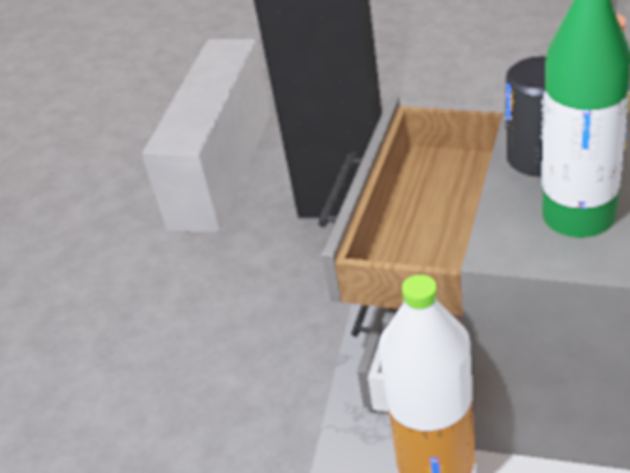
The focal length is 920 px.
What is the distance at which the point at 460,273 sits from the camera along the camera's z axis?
928 millimetres

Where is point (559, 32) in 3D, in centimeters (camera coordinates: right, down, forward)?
(21.4, -17.8, 78.9)

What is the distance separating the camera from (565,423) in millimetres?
988

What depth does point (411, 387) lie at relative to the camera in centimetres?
87.3

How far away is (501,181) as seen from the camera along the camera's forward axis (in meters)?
0.980

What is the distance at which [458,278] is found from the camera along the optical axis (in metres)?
0.929

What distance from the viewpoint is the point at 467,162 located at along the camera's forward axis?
3.799 feet

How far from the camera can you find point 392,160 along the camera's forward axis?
1.132m

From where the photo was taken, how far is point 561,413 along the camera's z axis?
0.979 metres

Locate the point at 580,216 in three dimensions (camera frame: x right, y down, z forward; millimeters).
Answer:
(259, -19, 877)

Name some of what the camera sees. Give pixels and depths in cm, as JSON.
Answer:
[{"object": "bottle", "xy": [430, 402], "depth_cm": 88.3}]
